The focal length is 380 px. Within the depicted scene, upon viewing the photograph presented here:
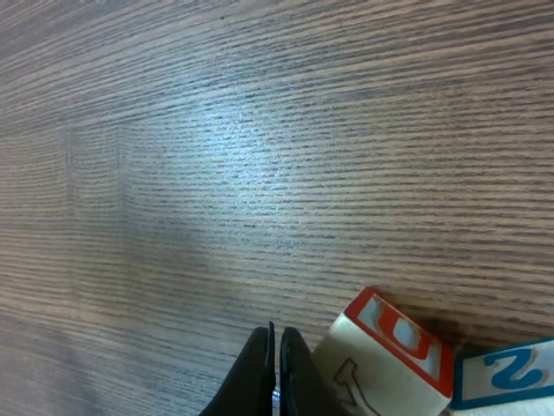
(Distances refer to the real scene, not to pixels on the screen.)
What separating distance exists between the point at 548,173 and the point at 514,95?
0.88 inches

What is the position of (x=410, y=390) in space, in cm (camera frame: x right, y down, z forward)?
(3.0, 4.1, 8.4)

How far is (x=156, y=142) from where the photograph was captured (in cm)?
15.4

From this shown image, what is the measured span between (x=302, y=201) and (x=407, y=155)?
0.119 ft

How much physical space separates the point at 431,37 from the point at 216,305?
0.381 ft

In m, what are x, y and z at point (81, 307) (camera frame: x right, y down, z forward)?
(-0.095, 0.049, 0.182)

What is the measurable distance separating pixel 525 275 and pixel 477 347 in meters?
0.024

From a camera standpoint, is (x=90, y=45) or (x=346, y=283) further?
(x=90, y=45)

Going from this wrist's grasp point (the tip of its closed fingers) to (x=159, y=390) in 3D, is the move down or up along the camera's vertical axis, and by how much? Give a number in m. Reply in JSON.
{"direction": "down", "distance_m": 0.044}

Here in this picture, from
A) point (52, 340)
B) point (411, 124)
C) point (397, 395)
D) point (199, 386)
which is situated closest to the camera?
point (397, 395)

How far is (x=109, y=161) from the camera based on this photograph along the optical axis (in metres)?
0.168

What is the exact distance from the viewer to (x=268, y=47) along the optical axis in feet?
0.424

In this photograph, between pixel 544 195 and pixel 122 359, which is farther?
pixel 122 359

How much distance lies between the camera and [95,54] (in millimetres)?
169

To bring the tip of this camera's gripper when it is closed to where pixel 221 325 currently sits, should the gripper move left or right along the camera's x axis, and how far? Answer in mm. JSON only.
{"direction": "left", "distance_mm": 21}

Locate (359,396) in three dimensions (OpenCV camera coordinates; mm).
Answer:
(20, 45, 89)

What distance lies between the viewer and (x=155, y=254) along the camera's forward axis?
0.517ft

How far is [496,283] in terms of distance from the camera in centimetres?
10.1

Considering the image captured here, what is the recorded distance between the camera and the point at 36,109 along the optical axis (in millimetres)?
191

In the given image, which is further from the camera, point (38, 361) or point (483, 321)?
point (38, 361)

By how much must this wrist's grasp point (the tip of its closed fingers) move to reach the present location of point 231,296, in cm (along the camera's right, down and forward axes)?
(-1.7, -0.1, 4.6)

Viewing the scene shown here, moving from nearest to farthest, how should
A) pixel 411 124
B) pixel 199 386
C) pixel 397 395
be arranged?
pixel 397 395 → pixel 411 124 → pixel 199 386

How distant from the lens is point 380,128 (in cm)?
11.3

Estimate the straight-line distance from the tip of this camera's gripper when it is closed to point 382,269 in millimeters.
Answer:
41

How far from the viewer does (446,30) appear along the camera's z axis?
0.104m

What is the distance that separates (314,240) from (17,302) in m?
0.182

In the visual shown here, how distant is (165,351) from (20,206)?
0.391 feet
